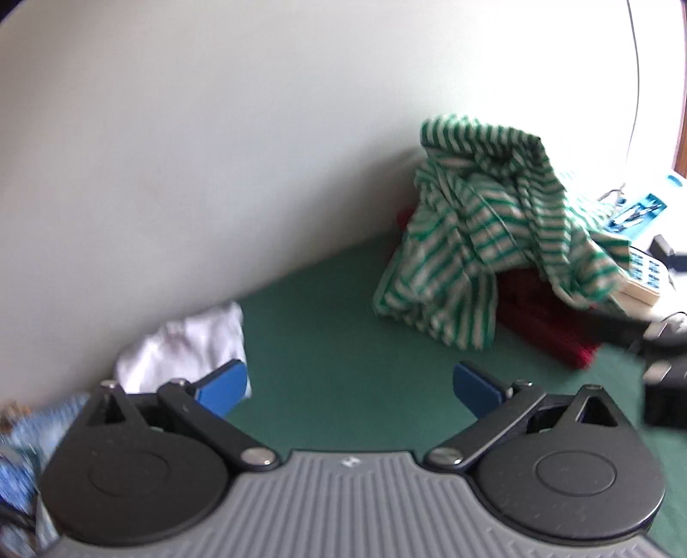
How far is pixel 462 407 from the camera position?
0.927 ft

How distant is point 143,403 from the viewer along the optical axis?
0.080 meters

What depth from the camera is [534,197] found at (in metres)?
0.289

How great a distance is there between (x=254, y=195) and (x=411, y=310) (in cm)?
25.4

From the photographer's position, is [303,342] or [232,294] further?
[232,294]

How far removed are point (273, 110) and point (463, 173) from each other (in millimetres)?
242

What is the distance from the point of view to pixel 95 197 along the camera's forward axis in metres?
0.305

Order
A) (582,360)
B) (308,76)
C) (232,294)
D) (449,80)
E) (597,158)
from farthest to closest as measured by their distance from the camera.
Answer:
(597,158) > (232,294) > (449,80) > (308,76) > (582,360)

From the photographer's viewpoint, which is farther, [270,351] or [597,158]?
[597,158]

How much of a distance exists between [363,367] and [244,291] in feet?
0.819

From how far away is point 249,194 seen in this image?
1.308ft

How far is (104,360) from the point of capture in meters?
0.463

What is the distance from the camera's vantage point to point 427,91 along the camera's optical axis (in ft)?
1.258

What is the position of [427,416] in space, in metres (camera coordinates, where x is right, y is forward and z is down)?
(0.072, 0.287, 0.125)

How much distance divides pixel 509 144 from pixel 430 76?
167mm

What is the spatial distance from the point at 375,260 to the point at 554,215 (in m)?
0.248

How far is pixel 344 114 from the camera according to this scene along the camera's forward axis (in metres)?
0.372

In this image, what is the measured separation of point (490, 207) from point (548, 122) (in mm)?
395

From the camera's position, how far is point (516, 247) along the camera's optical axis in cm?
29.6

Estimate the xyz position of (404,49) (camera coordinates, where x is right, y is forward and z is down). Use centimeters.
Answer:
(6.7, 33.2, -31.5)

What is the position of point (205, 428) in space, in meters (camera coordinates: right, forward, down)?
(-0.037, 0.068, 0.035)

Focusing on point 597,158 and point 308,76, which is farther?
point 597,158

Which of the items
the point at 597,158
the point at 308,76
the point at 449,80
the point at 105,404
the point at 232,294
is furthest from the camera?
the point at 597,158
